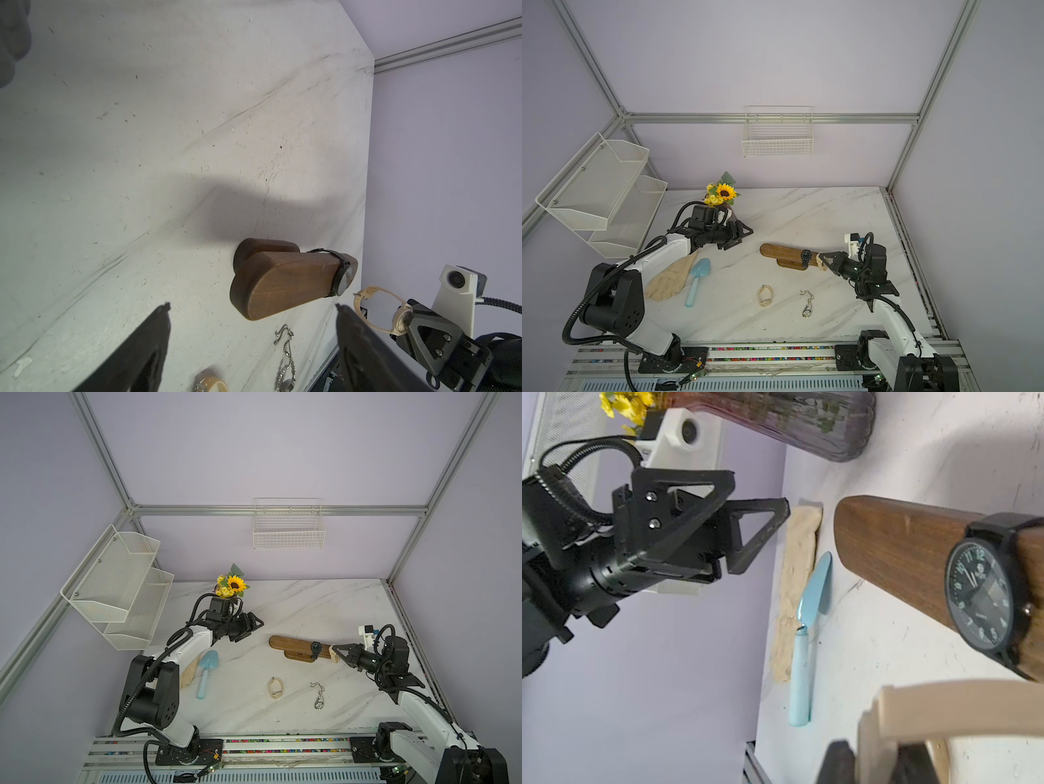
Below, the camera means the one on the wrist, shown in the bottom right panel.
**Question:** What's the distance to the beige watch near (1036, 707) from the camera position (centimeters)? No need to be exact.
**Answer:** 9

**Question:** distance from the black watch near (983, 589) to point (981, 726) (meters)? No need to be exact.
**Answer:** 0.08

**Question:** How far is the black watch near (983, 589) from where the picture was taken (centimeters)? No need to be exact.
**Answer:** 15

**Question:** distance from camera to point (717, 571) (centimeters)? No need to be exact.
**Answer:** 43

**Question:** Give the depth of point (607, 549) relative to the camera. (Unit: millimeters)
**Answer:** 399

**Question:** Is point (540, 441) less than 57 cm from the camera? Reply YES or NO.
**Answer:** NO

